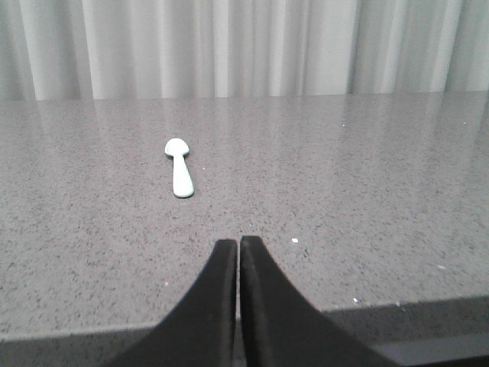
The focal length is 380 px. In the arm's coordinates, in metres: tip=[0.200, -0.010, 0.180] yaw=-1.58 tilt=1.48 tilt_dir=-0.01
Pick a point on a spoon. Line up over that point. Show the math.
Spoon: at (177, 148)
Going straight down, the gripper lands: below the picture
Error right in the picture ≈ -0.071 m
Error up in the picture ≈ 0.376 m
Picture right, in the arm's axes = (cos(yaw), sin(yaw)) = (cos(-1.58), sin(-1.58)) = (-0.009, -1.000)
Picture up, in the arm's axes = (-sin(yaw), cos(yaw)) = (1.000, -0.009)
Move = error right × picture right + error up × picture up = -0.071 × (-0.009, -1.000) + 0.376 × (1.000, -0.009) = (0.377, 0.068) m
New position = tip + move = (0.200, -0.010) + (0.377, 0.068) = (0.577, 0.058) m
Distance to move = √(0.377² + 0.068²) = 0.383 m
Lined up already (within 0.02 m)? 0.383 ≥ 0.02, so no
